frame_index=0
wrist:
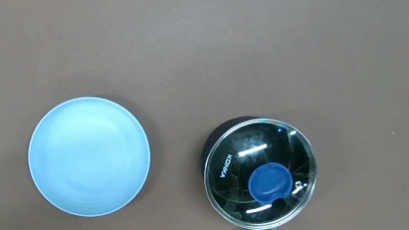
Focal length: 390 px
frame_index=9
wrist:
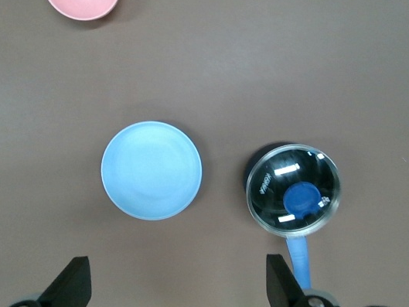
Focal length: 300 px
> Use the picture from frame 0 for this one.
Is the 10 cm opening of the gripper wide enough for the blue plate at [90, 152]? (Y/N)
N
